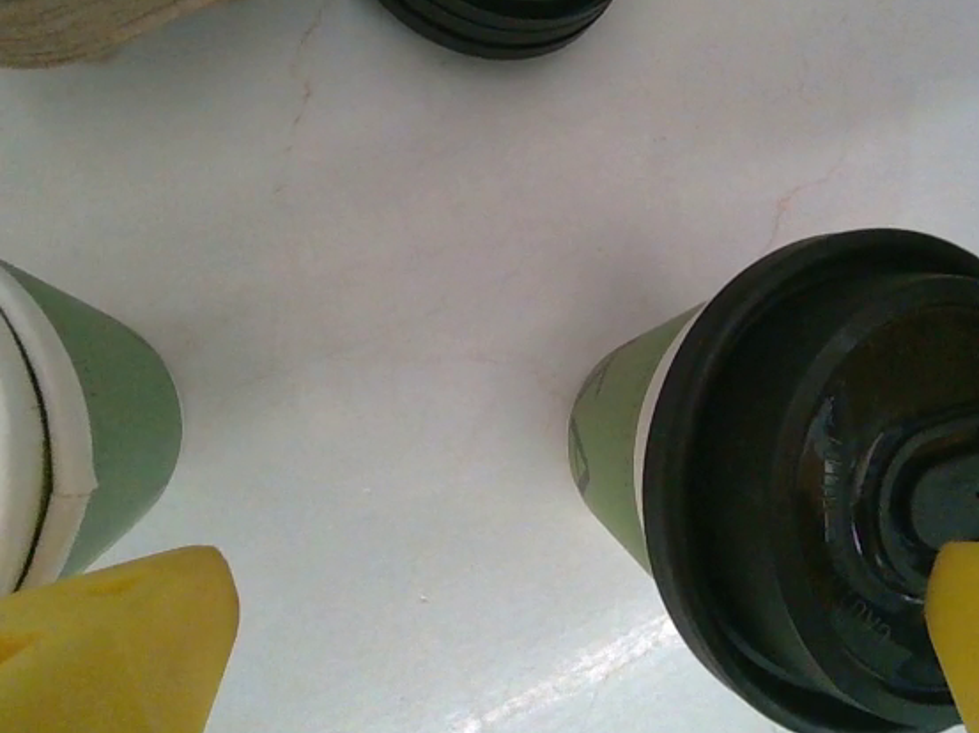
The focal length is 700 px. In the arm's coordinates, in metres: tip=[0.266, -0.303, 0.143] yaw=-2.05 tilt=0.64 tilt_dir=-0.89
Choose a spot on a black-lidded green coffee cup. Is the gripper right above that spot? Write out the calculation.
Black-lidded green coffee cup: pixel (779, 431)
Where the gripper would land: (463, 489)
Gap right in the image ≈ 0.029 m
Gap up in the image ≈ 0.020 m
Image right, in the arm's axes = (cos(yaw), sin(yaw)) = (cos(-2.05), sin(-2.05)) = (-0.461, -0.887)
Image up, in the arm's axes = (-sin(yaw), cos(yaw)) = (0.887, -0.461)
Move = gap right × image right + gap up × image up = 0.029 × (-0.461, -0.887) + 0.020 × (0.887, -0.461) = (0.004, -0.035) m
Goal = tip + move = (0.266, -0.303) + (0.004, -0.035) = (0.270, -0.338) m
Distance to move = √(0.004² + (-0.035)²) = 0.035 m
Lined up (within 0.02 m)? 0.035 ≥ 0.02, so no
